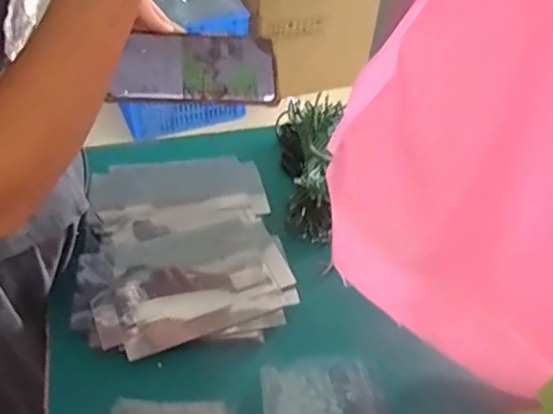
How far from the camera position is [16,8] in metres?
0.361

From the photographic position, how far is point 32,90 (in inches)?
13.36

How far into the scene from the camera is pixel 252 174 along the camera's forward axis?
2.363 feet

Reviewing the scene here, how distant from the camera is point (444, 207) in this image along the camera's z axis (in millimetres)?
557

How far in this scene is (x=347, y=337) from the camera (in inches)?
21.26

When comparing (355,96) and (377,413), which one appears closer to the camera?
(377,413)

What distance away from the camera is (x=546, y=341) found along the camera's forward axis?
1.598 feet

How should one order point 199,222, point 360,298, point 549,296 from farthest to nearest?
point 199,222 → point 360,298 → point 549,296

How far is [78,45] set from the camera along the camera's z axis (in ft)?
1.122

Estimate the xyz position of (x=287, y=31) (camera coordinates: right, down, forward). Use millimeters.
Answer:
(39, -730, 2303)

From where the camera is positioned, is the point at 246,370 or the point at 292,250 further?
the point at 292,250

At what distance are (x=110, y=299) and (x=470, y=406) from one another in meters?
0.369

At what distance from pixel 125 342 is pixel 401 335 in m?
0.277

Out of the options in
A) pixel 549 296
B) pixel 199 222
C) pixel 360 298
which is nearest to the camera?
pixel 549 296

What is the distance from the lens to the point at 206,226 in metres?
0.626

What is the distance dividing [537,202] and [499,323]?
0.119 meters

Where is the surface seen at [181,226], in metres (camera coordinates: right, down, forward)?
(-0.113, 0.024, 0.621)

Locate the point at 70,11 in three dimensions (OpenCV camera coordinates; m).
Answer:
(-0.129, -0.120, 0.335)

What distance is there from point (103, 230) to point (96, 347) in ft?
0.516

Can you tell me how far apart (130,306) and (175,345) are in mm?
62

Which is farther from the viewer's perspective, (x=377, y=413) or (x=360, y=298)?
(x=360, y=298)

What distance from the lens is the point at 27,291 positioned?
1.699 feet

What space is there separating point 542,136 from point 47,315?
51.7 cm
